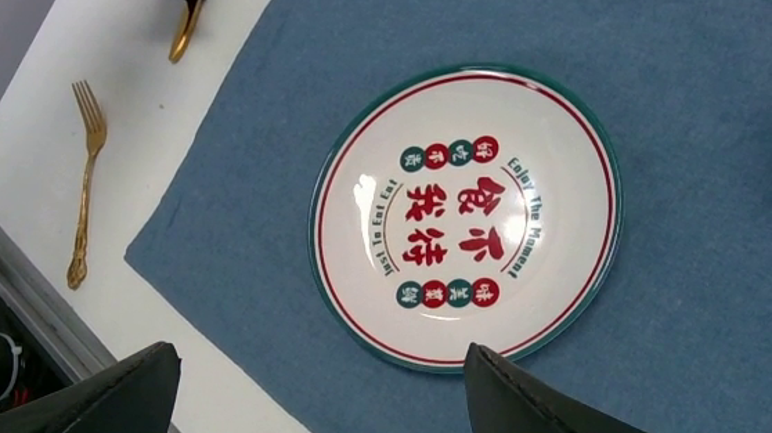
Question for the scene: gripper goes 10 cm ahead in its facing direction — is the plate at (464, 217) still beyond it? yes
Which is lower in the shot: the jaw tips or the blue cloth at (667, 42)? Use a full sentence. In the shot, the jaw tips appear lower than the blue cloth at (667, 42).
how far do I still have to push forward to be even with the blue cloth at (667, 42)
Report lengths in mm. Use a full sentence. Looking down the gripper's axis, the fingertips are behind the blue cloth at (667, 42) by 236 mm.
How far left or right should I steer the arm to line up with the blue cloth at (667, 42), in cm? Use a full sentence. The lateral move that lines the hand up with the blue cloth at (667, 42) is 19.6 cm to the right.
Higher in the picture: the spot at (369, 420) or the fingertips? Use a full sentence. In the picture, the fingertips appear higher than the spot at (369, 420).
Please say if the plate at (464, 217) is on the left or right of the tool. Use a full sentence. Relative to my fingers, the plate at (464, 217) is on my right.
